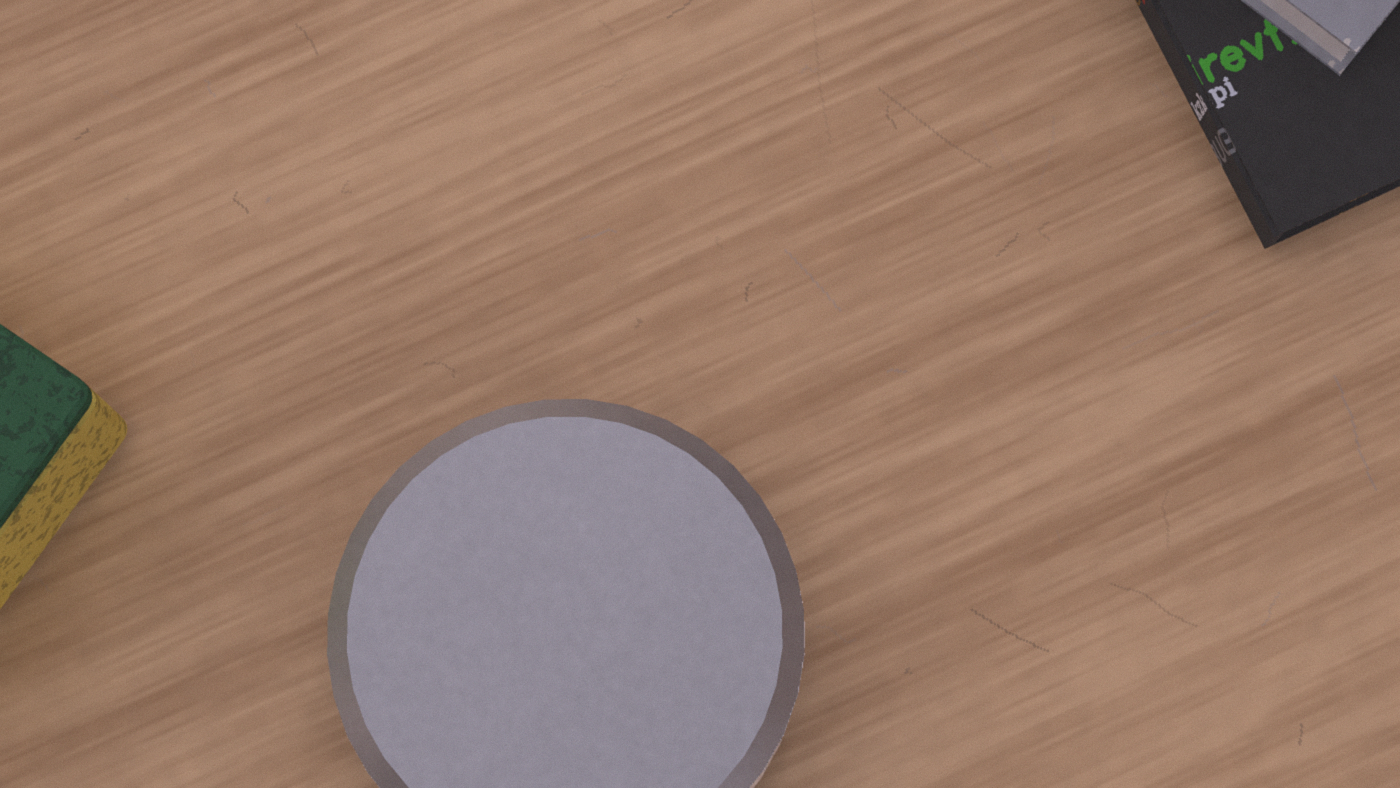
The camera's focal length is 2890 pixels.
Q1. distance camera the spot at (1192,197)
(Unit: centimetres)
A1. about 56.0 cm

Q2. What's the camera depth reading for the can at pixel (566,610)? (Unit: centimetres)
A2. about 50.9 cm

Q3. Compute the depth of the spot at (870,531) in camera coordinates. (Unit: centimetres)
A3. about 54.7 cm

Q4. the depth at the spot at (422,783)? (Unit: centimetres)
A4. about 50.4 cm

